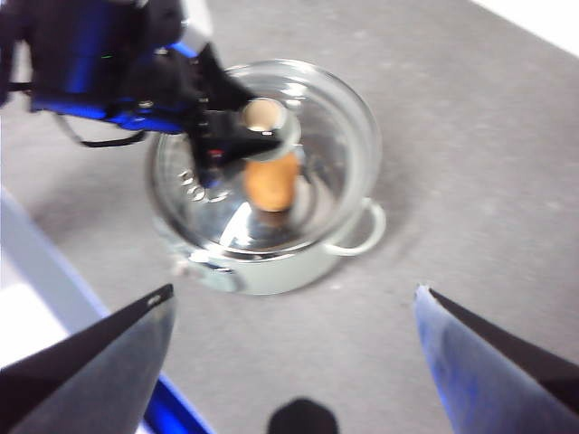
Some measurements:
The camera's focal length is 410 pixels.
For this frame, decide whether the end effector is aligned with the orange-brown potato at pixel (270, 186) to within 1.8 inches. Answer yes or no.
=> no
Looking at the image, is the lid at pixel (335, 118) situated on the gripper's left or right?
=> right
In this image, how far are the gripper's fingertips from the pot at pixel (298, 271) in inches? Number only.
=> 12.3
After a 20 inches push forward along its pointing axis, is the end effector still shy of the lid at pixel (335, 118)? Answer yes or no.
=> no
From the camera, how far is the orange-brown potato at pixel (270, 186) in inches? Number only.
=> 18.5
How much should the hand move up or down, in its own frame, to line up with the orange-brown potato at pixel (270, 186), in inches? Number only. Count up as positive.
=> -2.6
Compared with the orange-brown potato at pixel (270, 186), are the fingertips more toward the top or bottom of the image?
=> bottom
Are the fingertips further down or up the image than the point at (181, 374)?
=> up
